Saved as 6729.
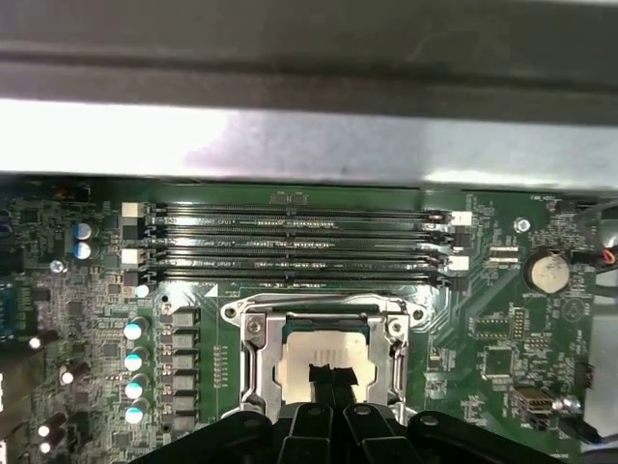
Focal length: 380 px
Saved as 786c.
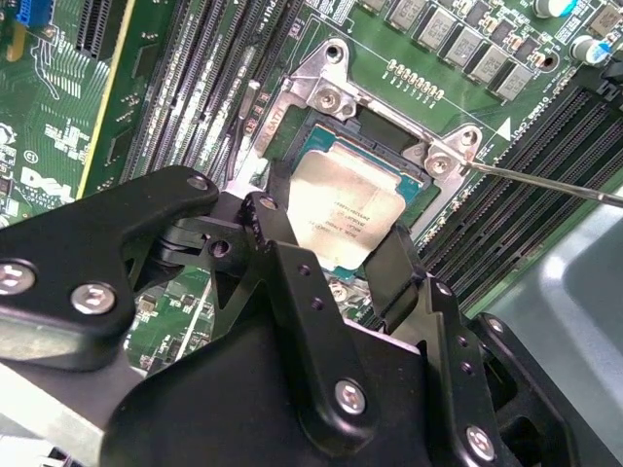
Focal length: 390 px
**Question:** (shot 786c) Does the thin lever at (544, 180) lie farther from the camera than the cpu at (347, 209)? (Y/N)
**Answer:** N

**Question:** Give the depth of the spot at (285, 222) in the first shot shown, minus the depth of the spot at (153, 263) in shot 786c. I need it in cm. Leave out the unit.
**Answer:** 8.5

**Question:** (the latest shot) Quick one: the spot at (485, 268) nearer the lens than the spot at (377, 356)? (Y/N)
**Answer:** N

